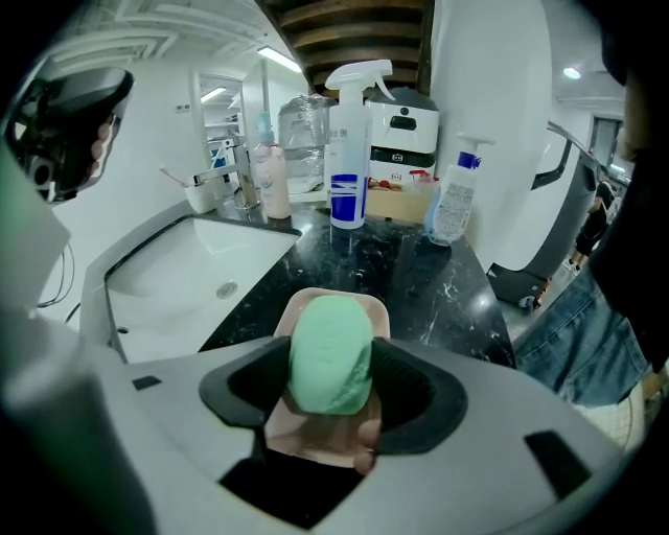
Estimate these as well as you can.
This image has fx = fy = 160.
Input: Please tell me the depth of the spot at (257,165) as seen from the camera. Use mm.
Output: 237 mm
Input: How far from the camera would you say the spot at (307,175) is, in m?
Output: 1.21 m
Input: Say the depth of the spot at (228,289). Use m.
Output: 0.35 m
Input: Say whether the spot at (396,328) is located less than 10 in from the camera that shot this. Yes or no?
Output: Yes
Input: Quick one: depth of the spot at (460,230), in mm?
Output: 205 mm
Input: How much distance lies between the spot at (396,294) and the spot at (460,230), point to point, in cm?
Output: 16 cm
